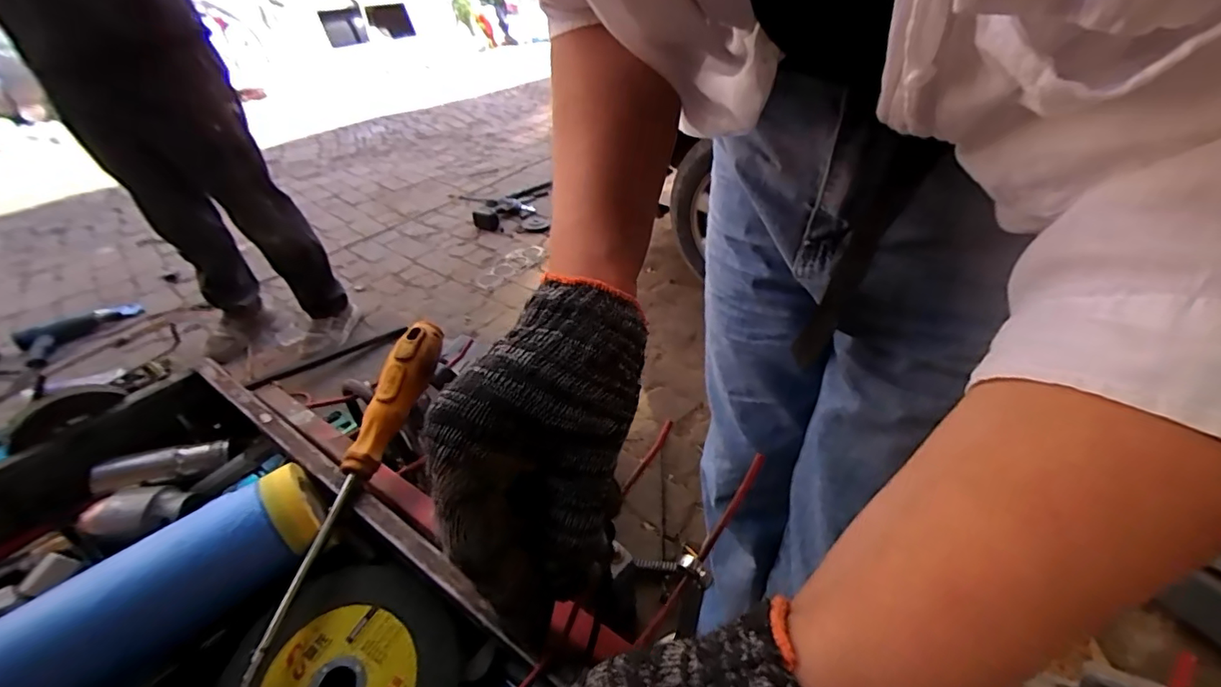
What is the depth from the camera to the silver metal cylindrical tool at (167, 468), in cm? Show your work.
Edges: (89, 479), (228, 453)
True size parallel to the image plane: about 9.9 cm
Size in pixels = sqrt((228 - 89)^2 + (479 - 453)^2) = 141 px
Focal length: about 520 px
Distance = focal length * true size / size in pixels = 520 * 9.9 / 141 = 36.5 cm
